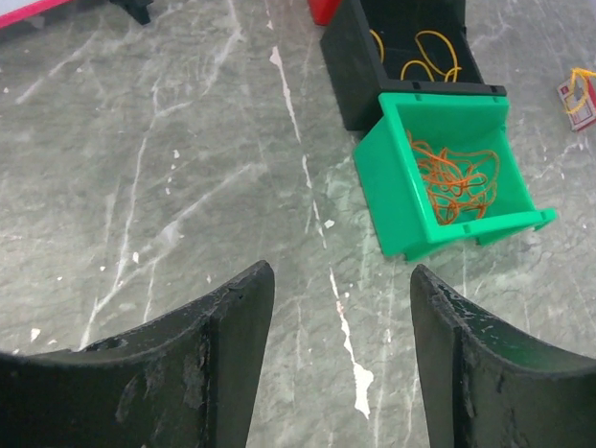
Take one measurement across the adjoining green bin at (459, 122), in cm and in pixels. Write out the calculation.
Real size ≈ 12.0 cm
Opposite edges: (427, 94), (470, 237)
Size in pixels = √((470 - 427)² + (237 - 94)²) = 149 px
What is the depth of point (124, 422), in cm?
5.7
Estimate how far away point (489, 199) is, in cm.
42.0
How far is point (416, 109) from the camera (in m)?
0.331
